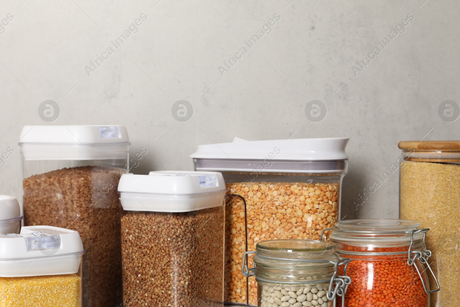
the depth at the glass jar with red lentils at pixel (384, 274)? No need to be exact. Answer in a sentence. Along the camera's viewing axis, the glass jar with red lentils at pixel (384, 274) is 0.78 meters out.
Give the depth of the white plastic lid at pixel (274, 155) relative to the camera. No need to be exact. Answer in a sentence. The white plastic lid at pixel (274, 155) is at a depth of 0.84 meters.
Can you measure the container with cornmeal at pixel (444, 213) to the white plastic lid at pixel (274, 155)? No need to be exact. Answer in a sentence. The direct distance between the container with cornmeal at pixel (444, 213) and the white plastic lid at pixel (274, 155) works out to 0.18 meters.
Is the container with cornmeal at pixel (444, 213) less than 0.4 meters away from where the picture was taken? no
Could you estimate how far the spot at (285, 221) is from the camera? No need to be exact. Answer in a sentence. From where the picture was taken, the spot at (285, 221) is about 0.84 meters away.
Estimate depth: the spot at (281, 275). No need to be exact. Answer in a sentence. The distance from the camera to the spot at (281, 275) is 0.76 meters.
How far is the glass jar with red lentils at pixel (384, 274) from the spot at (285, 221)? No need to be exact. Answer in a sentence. From the glass jar with red lentils at pixel (384, 274) to the spot at (285, 221) it is 0.12 meters.
